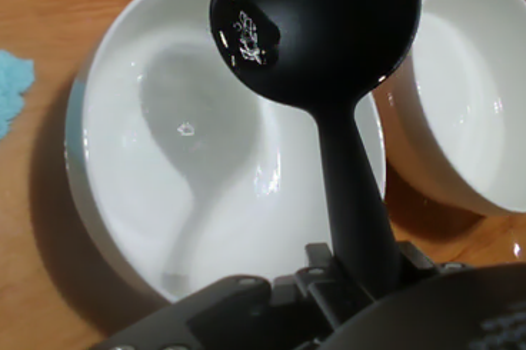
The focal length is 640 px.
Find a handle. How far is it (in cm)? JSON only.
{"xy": [365, 249], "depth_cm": 15.3}
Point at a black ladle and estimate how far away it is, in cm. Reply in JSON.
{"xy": [315, 13], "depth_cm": 23.2}
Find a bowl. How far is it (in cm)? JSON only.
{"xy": [479, 120], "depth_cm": 54.1}
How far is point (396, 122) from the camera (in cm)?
43.0
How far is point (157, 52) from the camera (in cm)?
37.2
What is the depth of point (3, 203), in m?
0.330
